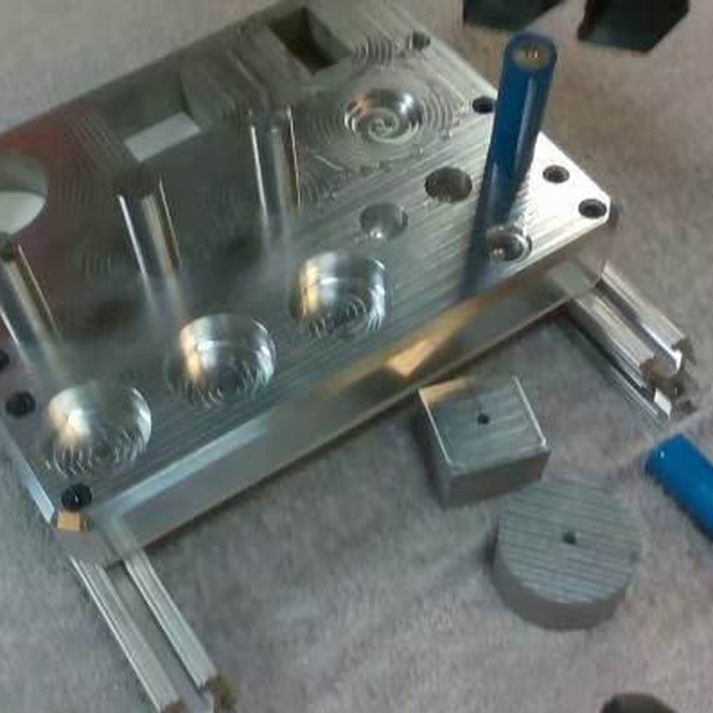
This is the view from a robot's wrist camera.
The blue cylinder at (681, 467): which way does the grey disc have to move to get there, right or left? Right
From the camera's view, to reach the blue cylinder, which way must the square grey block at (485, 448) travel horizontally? Right
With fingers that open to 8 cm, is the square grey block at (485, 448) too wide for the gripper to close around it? Nope
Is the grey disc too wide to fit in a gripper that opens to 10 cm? Nope
